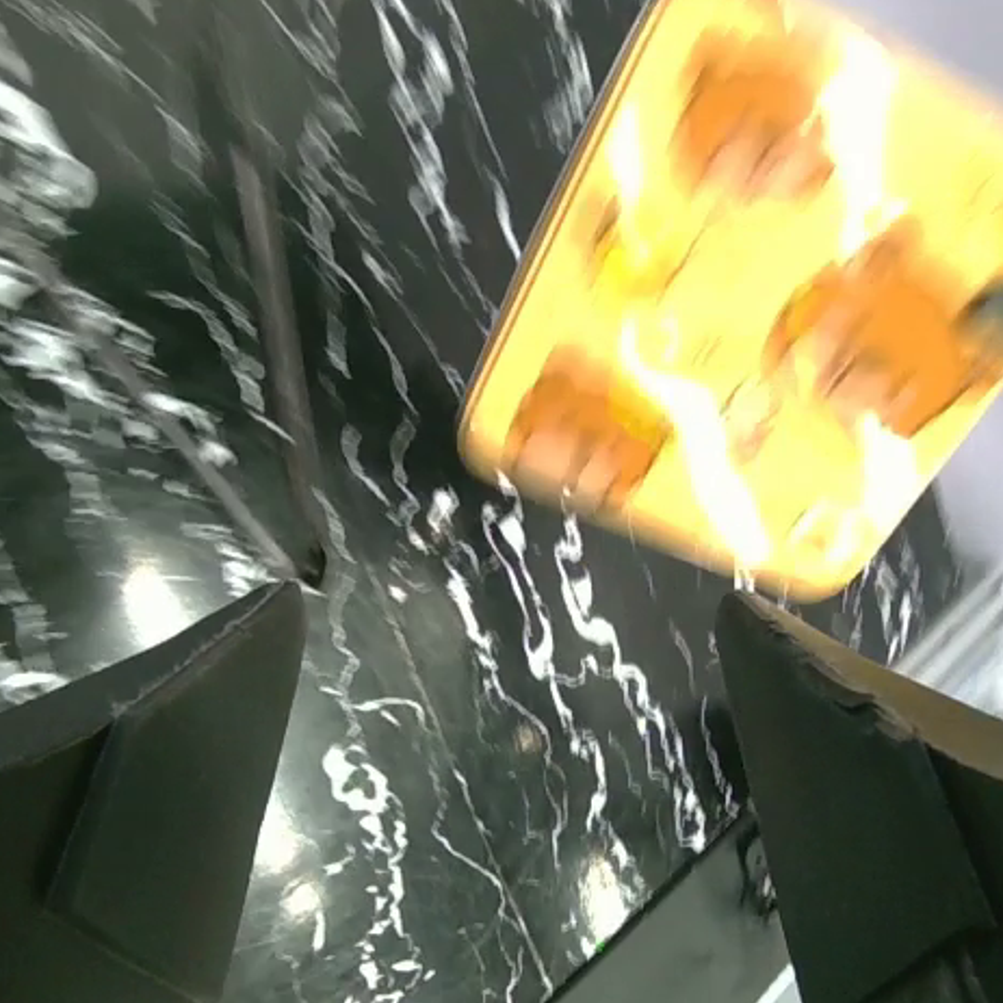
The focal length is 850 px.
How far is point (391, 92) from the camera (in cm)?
46.1
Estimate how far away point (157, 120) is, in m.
0.39
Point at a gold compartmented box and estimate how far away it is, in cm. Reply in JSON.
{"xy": [737, 362], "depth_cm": 31.3}
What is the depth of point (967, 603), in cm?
76.5
